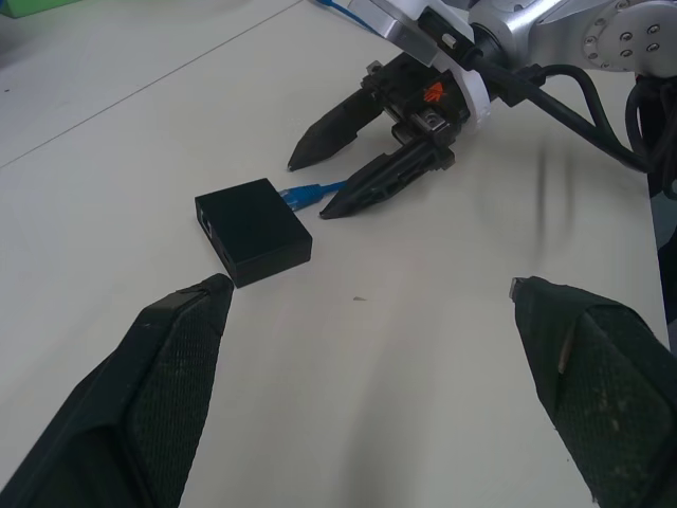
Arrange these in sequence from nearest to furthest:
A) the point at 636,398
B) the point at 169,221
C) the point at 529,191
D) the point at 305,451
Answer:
the point at 636,398 < the point at 305,451 < the point at 169,221 < the point at 529,191

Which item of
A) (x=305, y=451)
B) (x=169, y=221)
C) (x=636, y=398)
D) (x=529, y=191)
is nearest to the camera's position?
(x=636, y=398)

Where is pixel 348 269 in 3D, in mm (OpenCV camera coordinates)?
(5, 7, 223)

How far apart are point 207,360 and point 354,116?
0.746 feet

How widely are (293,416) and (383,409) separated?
3.8cm

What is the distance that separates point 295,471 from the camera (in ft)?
0.50

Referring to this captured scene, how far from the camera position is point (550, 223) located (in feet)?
0.92

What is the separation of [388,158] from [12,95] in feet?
0.89

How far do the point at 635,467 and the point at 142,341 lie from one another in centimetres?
7.8

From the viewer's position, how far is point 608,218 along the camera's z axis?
0.30 meters

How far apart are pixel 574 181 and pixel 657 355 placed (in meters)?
0.29

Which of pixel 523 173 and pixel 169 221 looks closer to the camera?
pixel 169 221

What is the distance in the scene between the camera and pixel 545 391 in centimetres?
8.5

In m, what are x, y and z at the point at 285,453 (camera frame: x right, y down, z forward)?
(-0.021, 0.074, 0.156)

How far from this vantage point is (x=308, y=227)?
24.0 centimetres

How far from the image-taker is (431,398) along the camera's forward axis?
0.602ft

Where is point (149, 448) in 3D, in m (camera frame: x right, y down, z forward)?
(-0.028, 0.029, 0.061)

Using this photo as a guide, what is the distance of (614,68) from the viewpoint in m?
0.25

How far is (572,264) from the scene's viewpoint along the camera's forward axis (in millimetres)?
261

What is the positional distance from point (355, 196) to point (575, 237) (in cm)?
15.3

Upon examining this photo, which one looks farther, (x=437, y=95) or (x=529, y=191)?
(x=529, y=191)

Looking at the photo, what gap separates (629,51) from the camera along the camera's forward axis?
240mm

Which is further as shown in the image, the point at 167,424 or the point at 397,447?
the point at 397,447
